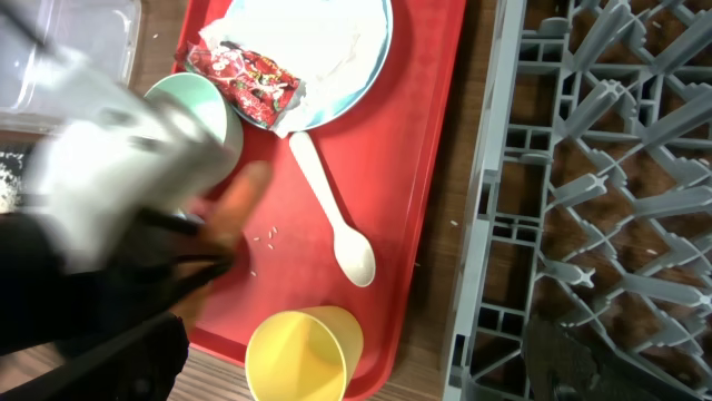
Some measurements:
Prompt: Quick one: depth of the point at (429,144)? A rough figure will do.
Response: roughly 31 cm

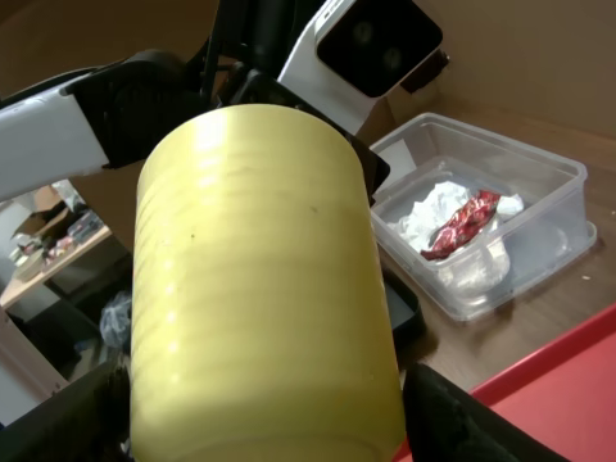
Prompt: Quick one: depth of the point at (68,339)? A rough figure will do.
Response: roughly 221 cm

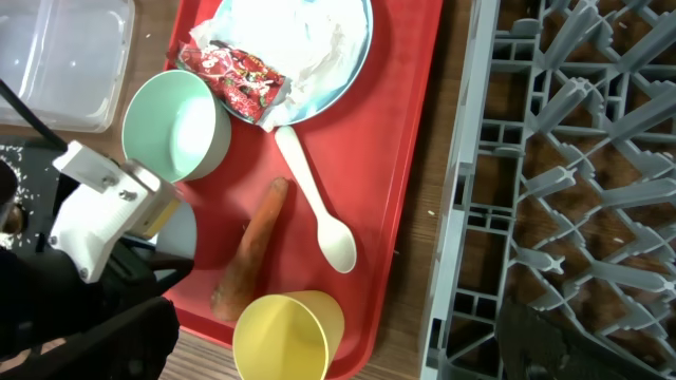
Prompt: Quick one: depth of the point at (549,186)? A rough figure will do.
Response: roughly 22 cm

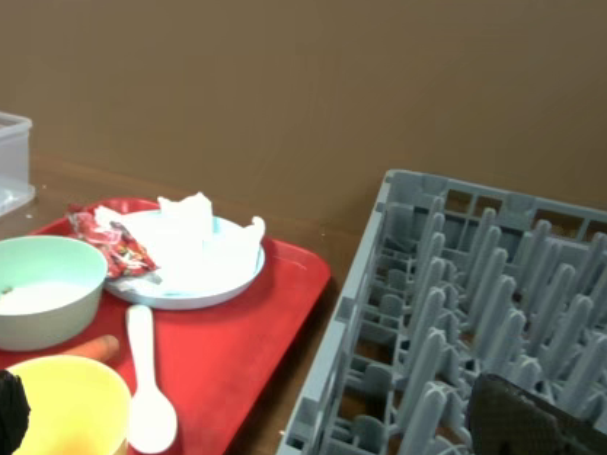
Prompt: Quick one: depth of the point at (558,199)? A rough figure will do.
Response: roughly 57 cm

